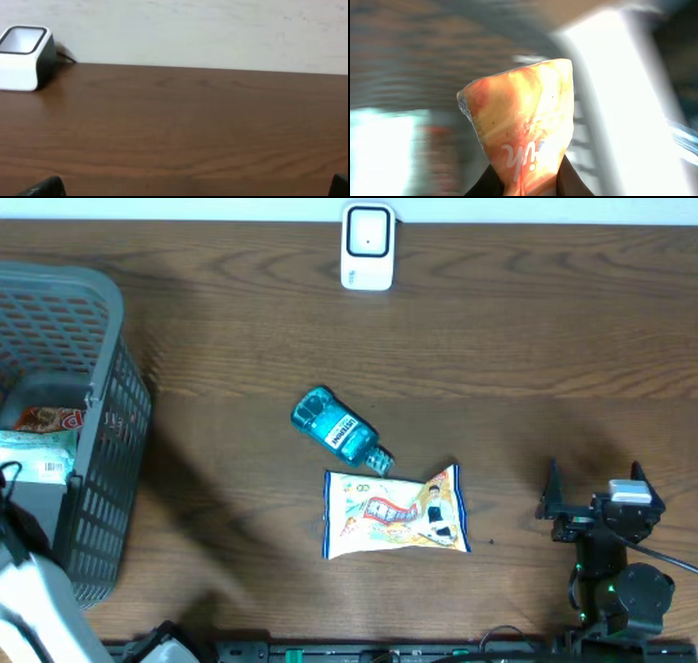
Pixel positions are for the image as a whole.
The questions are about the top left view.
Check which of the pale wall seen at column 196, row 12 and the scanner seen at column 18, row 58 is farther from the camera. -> The pale wall.
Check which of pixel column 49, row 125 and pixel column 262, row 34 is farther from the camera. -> Pixel column 262, row 34.
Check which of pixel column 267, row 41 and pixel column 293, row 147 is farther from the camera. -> Pixel column 267, row 41.
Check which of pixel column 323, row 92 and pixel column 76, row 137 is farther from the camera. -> Pixel column 323, row 92.
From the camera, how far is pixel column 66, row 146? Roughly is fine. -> About 36 cm.
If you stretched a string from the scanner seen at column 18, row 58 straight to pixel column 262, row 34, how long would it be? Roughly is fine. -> About 49 cm.
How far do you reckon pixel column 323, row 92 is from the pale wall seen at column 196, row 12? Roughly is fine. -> About 33 cm.
